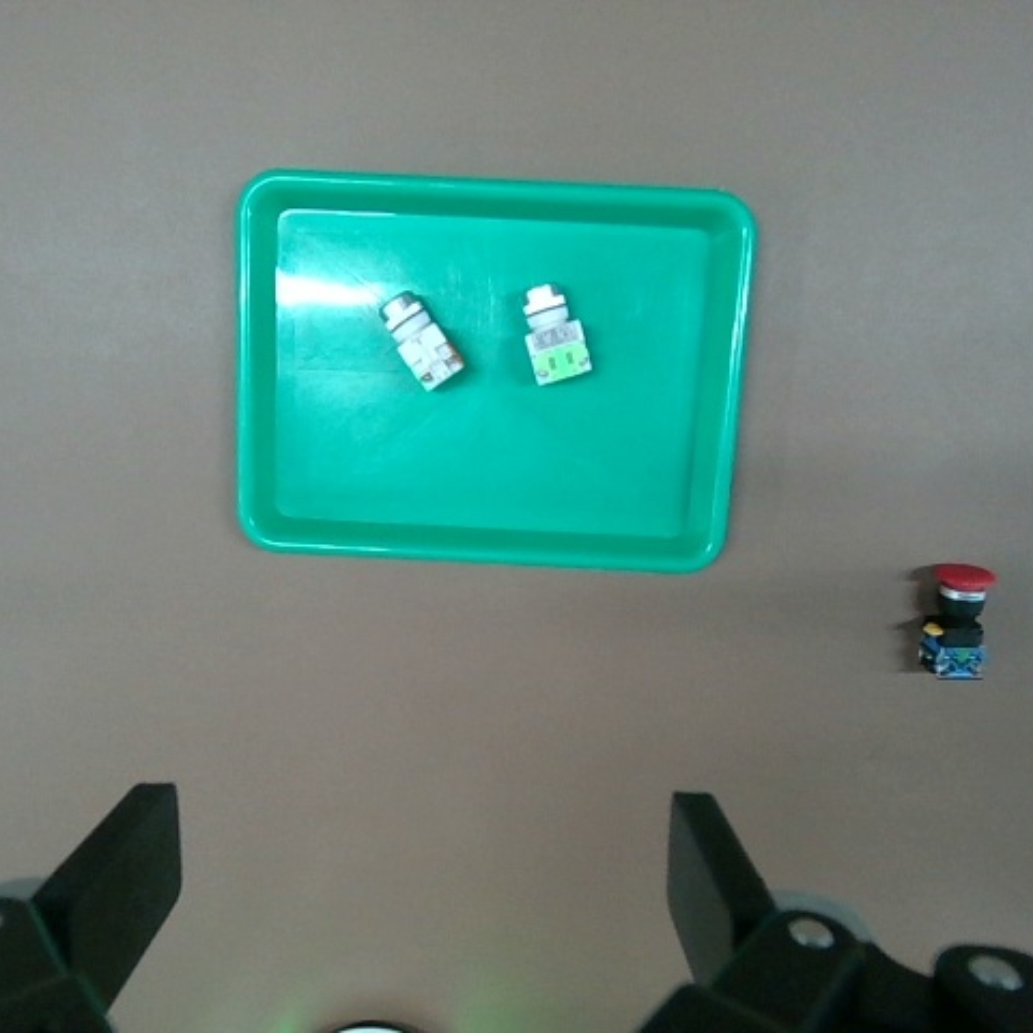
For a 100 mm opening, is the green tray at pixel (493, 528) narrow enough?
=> No.
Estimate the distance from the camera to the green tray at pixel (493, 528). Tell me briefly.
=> 601 mm.
